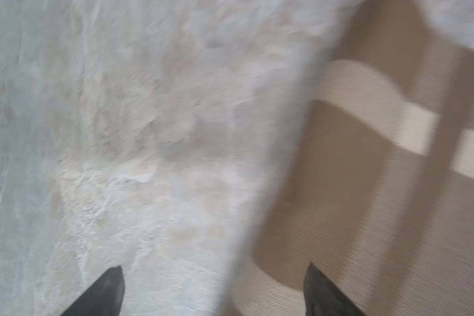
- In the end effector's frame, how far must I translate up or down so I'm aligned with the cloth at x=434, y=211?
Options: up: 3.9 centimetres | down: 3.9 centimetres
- down: 3.9 centimetres
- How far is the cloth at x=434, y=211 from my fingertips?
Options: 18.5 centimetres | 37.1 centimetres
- 18.5 centimetres
